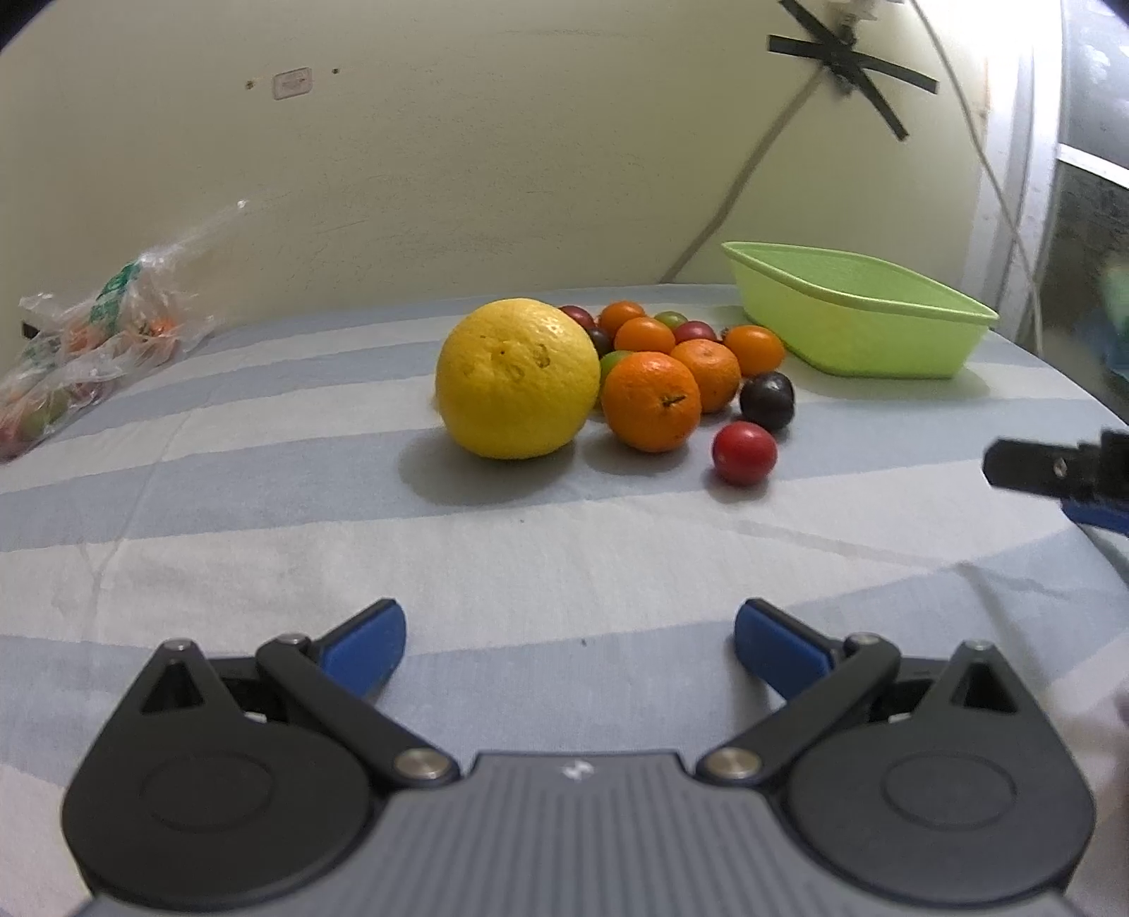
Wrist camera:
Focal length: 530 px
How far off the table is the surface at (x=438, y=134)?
0.145 m.
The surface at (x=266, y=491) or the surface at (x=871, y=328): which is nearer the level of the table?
The surface at (x=266, y=491).
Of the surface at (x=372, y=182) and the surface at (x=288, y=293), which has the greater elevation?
The surface at (x=372, y=182).
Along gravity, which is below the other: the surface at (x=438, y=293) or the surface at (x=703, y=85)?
The surface at (x=438, y=293).
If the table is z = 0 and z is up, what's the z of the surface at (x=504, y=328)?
0.057 m.
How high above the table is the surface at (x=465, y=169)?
0.110 m.
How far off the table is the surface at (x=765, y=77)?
0.214 m.
